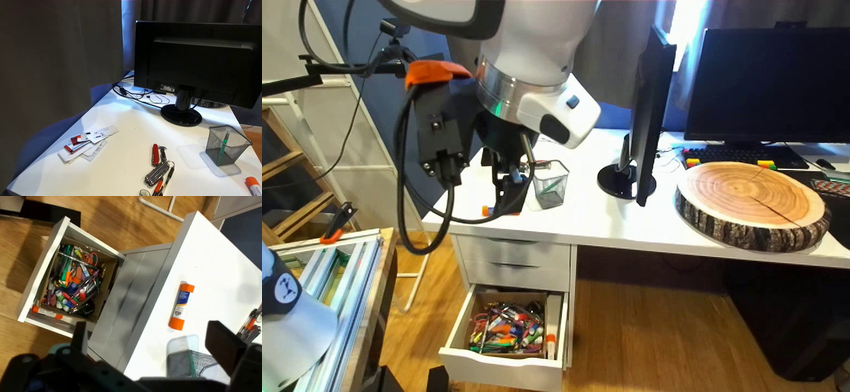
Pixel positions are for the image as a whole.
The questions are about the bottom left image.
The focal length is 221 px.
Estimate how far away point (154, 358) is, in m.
0.515
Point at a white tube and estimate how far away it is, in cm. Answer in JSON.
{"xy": [48, 312], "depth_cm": 71.3}
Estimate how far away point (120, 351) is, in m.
0.553
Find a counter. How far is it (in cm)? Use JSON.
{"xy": [223, 283], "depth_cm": 57.3}
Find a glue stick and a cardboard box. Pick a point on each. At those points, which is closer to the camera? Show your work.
Glue stick: at (181, 306), depth ≈ 50.0 cm
Cardboard box: at (105, 286), depth ≈ 79.2 cm
Compare the depths: 50.0 < 79.2
Closer to the camera: glue stick
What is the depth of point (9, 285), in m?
1.052
